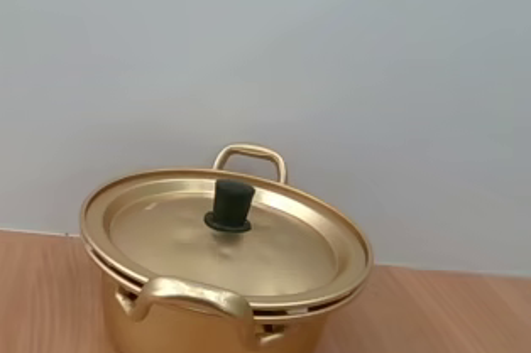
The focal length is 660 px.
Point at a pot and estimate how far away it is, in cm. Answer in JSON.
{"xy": [229, 267], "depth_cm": 34.2}
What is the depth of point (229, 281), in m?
0.332
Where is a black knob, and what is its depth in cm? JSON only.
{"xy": [232, 200], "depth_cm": 36.9}
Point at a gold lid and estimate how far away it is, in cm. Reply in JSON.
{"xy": [300, 259], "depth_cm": 36.5}
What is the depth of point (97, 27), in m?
0.436
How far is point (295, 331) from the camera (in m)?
0.335
